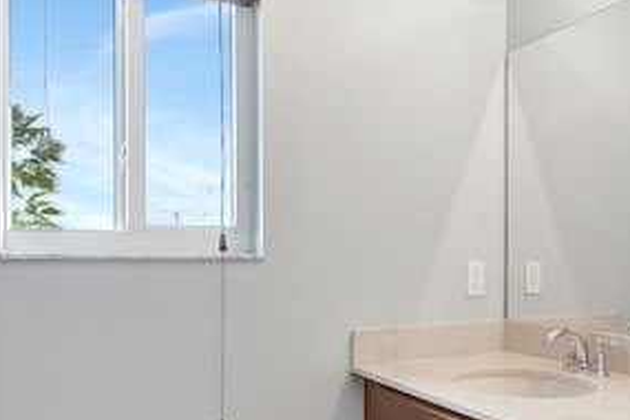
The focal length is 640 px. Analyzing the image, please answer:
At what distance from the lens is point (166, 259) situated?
175 cm

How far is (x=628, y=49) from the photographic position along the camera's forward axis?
170 centimetres

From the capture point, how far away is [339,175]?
6.33 feet

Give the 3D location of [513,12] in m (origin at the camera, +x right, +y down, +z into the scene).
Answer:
(0.69, -0.68, 2.14)

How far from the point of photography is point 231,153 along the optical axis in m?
1.89

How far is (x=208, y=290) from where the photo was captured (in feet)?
5.84

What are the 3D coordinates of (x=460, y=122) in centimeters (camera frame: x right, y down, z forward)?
(49, -29, 209)

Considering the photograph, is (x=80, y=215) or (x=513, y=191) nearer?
(x=80, y=215)

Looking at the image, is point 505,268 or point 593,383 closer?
point 593,383

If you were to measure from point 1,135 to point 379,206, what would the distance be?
0.94 metres

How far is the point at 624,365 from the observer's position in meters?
1.65

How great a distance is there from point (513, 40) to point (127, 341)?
4.96 ft

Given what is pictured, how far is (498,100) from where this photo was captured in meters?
2.15

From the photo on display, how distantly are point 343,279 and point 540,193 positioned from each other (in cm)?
71

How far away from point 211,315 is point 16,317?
0.42 meters

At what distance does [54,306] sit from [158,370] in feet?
0.92

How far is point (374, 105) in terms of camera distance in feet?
6.50

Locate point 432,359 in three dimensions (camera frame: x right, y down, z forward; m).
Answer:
(0.37, 0.47, 1.98)

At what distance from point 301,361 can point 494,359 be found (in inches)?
23.9

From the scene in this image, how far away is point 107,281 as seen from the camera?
1707 mm
